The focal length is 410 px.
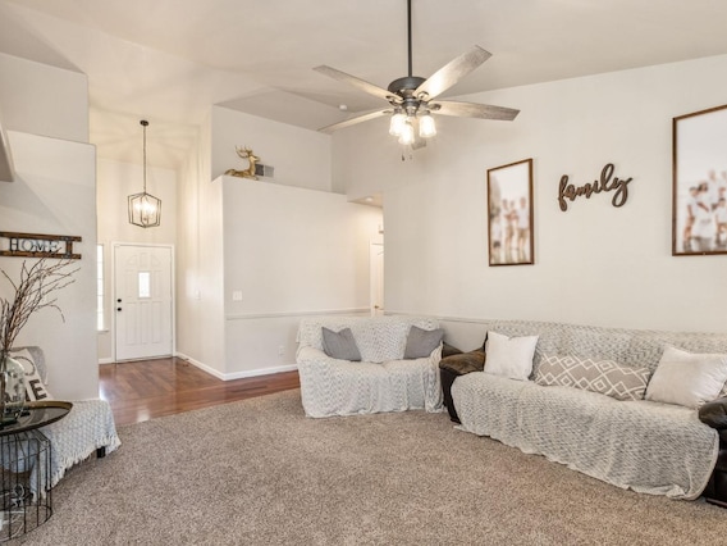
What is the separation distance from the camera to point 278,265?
601 cm

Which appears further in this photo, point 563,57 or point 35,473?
point 563,57

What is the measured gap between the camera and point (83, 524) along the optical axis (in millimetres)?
2288

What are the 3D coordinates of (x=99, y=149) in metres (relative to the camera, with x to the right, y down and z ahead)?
(-4.20, -1.97, 6.63)

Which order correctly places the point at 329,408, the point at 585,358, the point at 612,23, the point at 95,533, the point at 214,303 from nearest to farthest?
the point at 95,533
the point at 612,23
the point at 585,358
the point at 329,408
the point at 214,303

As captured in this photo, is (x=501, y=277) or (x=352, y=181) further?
(x=352, y=181)

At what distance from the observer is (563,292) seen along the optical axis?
12.8 ft

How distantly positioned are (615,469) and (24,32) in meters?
6.31

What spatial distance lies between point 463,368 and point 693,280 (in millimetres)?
1953

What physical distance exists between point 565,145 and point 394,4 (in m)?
2.06

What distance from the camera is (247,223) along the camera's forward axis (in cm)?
573

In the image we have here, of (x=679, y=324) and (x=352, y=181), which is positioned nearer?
(x=679, y=324)

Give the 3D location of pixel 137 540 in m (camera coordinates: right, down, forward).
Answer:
(-1.16, 1.38, 2.14)

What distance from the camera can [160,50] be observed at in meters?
4.40

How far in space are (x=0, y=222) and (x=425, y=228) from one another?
14.3ft

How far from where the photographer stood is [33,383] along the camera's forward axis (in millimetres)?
3227

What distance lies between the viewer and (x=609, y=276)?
3.57 metres

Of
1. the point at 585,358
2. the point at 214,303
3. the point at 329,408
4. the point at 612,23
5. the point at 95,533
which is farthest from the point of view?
the point at 214,303

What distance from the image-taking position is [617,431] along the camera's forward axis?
2.55 m

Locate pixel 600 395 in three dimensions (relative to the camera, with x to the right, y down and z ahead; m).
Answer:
(1.77, 0.91, 2.96)

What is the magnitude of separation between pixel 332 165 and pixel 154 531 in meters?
5.78

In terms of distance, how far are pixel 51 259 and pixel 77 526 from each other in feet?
9.04

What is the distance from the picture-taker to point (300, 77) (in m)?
4.75
